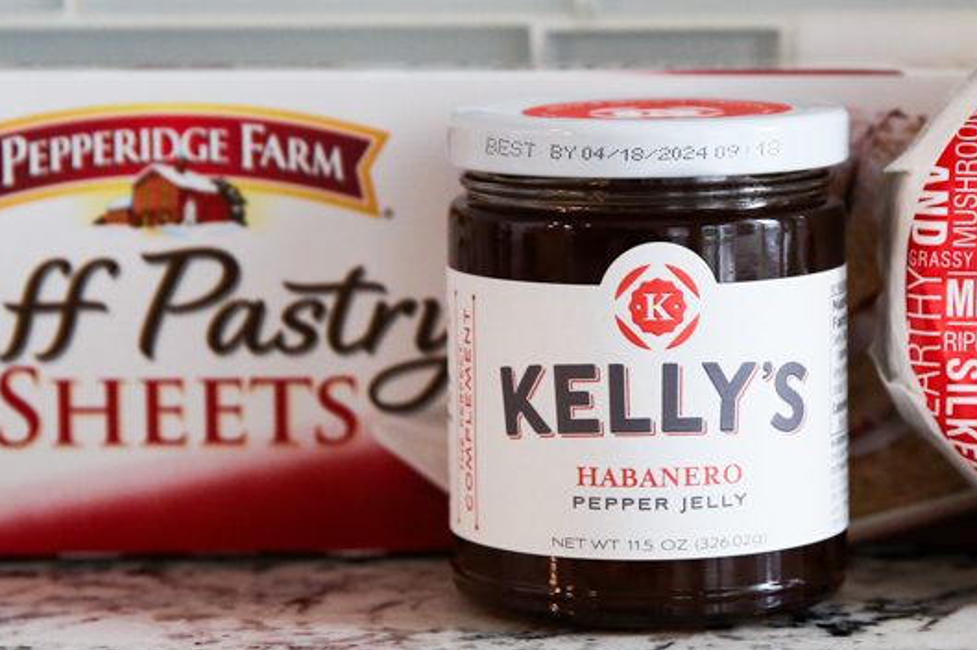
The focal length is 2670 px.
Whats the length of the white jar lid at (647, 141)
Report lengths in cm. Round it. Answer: Estimated 7 cm.
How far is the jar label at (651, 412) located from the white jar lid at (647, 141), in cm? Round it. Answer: About 5 cm, straight-line.
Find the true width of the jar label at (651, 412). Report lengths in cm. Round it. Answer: That'd be about 7 cm.
